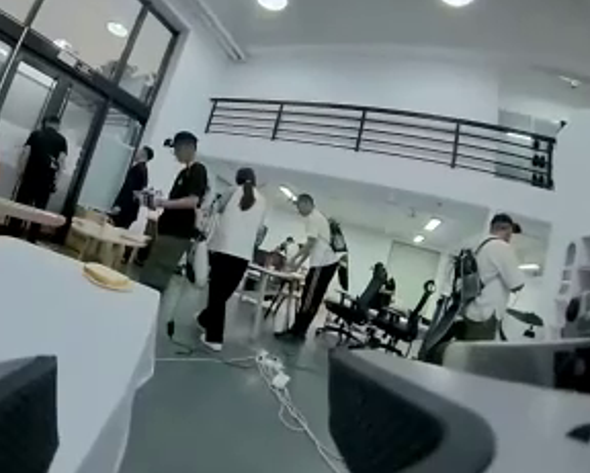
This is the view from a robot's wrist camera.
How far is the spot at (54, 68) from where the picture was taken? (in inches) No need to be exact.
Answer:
117 inches
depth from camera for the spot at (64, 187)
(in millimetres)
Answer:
3665 millimetres
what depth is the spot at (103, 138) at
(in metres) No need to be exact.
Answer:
4.08 metres
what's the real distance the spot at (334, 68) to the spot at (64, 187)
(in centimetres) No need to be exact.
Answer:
515 centimetres
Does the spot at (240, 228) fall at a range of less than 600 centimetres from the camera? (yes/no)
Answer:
Yes
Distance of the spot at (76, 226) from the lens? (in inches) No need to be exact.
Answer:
71 inches
